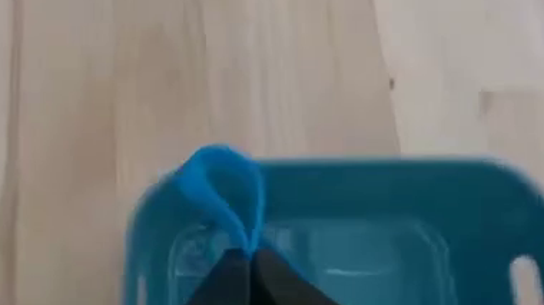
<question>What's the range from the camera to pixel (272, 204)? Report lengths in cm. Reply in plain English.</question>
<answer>Pixel (272, 204) is at a depth of 19.8 centimetres.</answer>
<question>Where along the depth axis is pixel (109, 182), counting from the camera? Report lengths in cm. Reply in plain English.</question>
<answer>Along the camera's viewing axis, pixel (109, 182) is 21.0 centimetres out.</answer>
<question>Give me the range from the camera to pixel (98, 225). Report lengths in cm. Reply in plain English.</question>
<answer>Pixel (98, 225) is at a depth of 20.3 centimetres.</answer>
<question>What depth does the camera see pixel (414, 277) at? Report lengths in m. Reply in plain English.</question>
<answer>Along the camera's viewing axis, pixel (414, 277) is 0.219 metres out.</answer>
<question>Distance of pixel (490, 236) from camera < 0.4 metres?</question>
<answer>Yes</answer>
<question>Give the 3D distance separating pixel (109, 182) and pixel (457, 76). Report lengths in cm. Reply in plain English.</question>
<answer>Pixel (457, 76) lies at a distance from pixel (109, 182) of about 18.7 centimetres.</answer>
